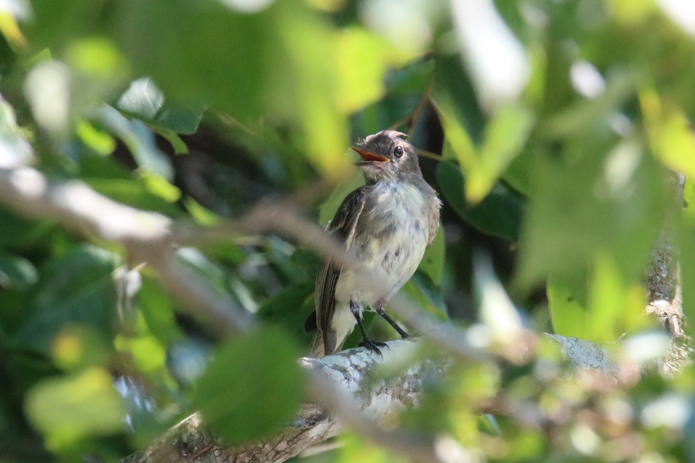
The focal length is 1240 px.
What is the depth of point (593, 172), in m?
0.331
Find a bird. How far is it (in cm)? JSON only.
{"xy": [373, 242], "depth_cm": 63.3}
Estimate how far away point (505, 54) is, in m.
0.315
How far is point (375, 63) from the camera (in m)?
0.318
